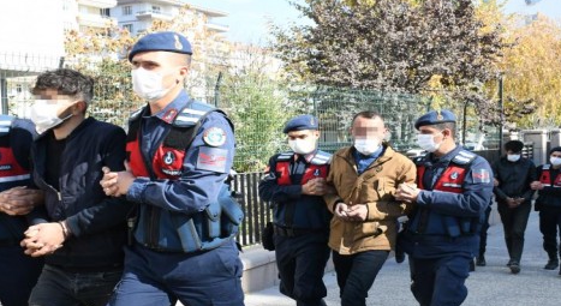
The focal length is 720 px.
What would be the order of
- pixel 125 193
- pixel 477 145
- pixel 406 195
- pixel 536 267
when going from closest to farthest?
pixel 125 193 < pixel 406 195 < pixel 536 267 < pixel 477 145

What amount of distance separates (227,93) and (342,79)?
9.09 m

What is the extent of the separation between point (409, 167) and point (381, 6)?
14.1 m

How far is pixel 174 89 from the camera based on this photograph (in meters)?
3.52

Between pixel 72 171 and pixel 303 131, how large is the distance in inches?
89.6

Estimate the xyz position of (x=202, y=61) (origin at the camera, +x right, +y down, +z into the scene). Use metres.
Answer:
(-1.18, -1.38, 11.00)

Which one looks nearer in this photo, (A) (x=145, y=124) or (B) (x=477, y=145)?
(A) (x=145, y=124)

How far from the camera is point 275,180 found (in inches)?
225

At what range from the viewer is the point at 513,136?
1892 cm

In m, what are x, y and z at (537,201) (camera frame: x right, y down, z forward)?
(3.44, 0.64, 9.63)

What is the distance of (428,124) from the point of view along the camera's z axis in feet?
16.7

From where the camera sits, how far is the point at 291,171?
18.5ft

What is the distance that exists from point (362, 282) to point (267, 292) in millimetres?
3174

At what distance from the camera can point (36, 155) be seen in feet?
12.1

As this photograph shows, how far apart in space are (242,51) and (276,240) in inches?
737

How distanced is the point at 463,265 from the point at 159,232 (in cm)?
236

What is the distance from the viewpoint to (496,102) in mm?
20495

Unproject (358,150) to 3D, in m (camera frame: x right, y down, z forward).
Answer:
(0.56, -0.02, 5.18)

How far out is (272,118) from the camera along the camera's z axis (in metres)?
9.82

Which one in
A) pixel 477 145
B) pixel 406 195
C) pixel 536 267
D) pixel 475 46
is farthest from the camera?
pixel 475 46

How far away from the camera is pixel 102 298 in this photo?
3.66 meters

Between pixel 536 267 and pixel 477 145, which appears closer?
pixel 536 267
